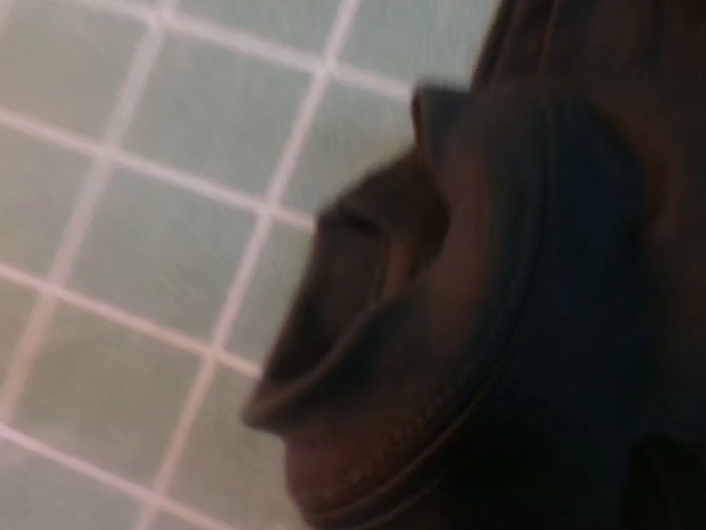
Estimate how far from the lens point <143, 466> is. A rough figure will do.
10 inches
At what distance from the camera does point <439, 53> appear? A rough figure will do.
9 inches
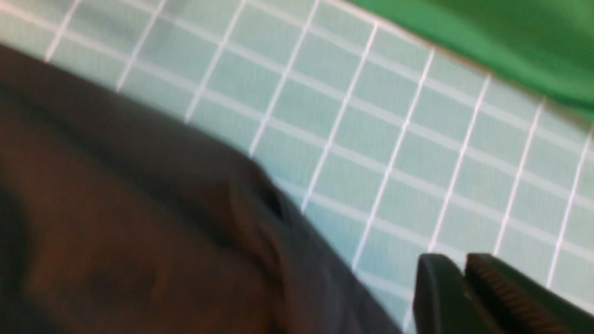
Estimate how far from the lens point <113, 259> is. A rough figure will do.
10 inches
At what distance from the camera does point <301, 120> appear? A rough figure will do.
11 inches
